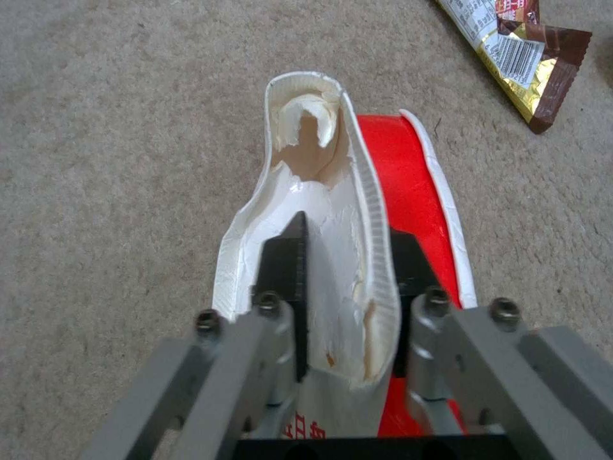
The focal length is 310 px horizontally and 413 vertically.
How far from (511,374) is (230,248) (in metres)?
0.112

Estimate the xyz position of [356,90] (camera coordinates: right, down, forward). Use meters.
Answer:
(0.032, -0.066, 0.199)

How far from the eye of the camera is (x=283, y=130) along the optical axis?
13.4cm

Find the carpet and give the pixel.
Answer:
(115, 160)

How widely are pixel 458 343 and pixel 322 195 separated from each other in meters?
0.072

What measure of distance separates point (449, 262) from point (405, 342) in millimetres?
44

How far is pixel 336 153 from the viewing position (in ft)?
0.426

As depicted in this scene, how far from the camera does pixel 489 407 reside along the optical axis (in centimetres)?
6.4

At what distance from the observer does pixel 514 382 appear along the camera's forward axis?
0.060 metres

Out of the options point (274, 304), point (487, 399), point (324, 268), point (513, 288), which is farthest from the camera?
point (513, 288)

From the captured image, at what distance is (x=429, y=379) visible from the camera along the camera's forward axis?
0.085 m

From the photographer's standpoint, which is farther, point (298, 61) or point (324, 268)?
point (298, 61)

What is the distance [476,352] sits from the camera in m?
0.067

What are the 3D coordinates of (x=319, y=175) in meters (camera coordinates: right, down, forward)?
(0.006, -0.017, 0.134)

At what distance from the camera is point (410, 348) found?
8.8cm

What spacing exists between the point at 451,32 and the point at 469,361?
220 millimetres

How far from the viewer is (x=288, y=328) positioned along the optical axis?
8.6cm

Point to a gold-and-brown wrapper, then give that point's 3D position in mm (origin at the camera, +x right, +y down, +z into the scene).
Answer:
[517,50], at (144, -91, 210)

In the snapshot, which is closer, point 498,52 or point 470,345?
point 470,345
